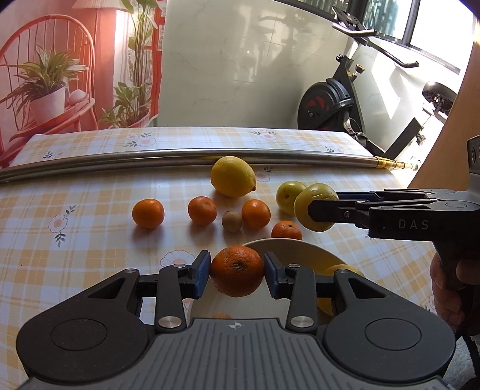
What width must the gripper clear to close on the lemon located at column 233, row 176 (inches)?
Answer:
2.2 inches
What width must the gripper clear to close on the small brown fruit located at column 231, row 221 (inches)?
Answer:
1.0 inches
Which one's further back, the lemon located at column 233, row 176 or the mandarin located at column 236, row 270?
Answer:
the lemon
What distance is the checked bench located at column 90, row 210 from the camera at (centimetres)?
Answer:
25.5 centimetres
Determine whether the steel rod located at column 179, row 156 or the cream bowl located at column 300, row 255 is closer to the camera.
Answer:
the cream bowl
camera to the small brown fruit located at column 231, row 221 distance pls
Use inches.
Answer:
10.4 inches
